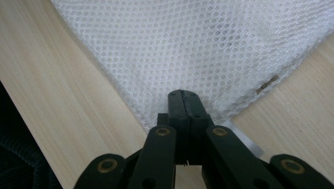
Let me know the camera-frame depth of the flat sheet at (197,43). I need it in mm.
about 113mm
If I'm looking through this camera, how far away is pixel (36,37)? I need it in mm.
about 135mm
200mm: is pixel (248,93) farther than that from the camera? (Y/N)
N
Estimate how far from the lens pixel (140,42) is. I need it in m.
about 0.111m
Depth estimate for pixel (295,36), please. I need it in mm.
about 94mm
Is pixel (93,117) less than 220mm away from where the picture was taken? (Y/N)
Y
